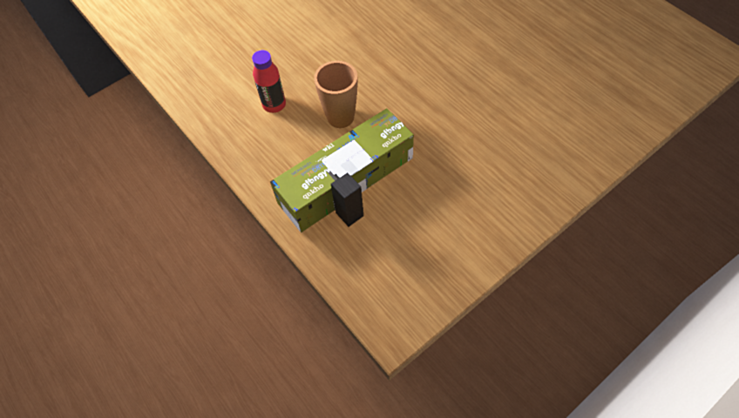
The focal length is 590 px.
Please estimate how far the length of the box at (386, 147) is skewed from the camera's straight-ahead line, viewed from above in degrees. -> 56 deg
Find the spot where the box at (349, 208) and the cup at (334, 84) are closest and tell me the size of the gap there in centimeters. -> 13.9 centimeters
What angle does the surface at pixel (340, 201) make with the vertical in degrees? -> 1 deg
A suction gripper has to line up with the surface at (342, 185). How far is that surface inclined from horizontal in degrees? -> 0 deg
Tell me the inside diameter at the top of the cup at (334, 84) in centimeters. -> 6.0 centimeters
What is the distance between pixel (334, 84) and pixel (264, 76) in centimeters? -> 11.6 centimeters
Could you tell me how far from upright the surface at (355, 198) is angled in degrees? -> 0 deg
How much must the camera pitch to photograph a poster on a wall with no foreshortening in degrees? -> 60 deg
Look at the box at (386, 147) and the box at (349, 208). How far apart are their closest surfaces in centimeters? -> 0.4 centimeters
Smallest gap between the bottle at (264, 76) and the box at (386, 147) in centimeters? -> 15.6 centimeters
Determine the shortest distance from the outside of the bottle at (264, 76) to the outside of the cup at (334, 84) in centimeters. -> 7.0 centimeters
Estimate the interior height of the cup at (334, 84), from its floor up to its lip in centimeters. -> 9.8 centimeters
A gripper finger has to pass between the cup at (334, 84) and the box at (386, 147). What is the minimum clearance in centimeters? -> 4.4 centimeters
